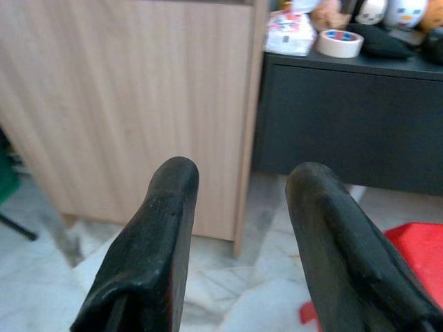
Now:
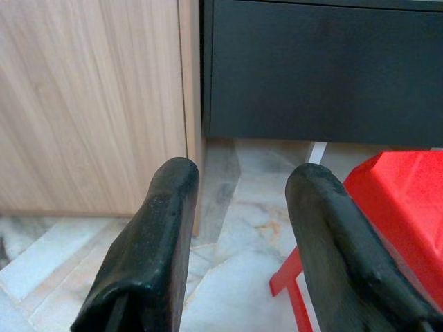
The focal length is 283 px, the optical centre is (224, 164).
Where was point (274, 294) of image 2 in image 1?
[303, 323]
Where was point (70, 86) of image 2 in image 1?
[154, 134]
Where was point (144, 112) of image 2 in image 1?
[208, 157]
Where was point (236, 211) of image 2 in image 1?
[274, 238]
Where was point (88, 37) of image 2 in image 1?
[174, 102]
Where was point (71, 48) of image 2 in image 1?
[160, 108]
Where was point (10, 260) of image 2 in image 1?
[83, 258]
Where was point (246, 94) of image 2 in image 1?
[294, 140]
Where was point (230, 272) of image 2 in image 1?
[265, 295]
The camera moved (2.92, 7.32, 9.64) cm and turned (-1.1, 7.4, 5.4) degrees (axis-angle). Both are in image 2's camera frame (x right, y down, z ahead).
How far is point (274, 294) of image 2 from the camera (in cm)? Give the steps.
Match in image 1: (303, 323)
Lens distortion: small
With the camera's turn undone = (303, 323) rotated by (1.1, -7.4, -5.4) degrees = (278, 305)
Disparity in y = 305 - 294 = 11 px
Pixels from centre = 305 - 164 = 141 px
Depth = (focal length · move down - pixels from centre · move ahead) / disparity = (283 · 7.32 - 141 · 9.64) / 11 = (2071.56 - 1359.24) / 11 = 712.32 / 11 = 64.8 cm
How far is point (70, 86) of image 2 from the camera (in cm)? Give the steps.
Match in image 1: (154, 134)
Lens distortion: small
With the camera's turn undone = (154, 134) rotated by (1.1, -7.4, -5.4) degrees = (111, 136)
Disparity in y = 136 - 86 = 50 px
Pixels from centre = 136 - 164 = -28 px
Depth = (focal length · move down - pixels from centre · move ahead) / disparity = (283 · 7.32 - (-28) · 9.64) / 50 = (2071.56 - (-269.92)) / 50 = 2341.48 / 50 = 46.8 cm
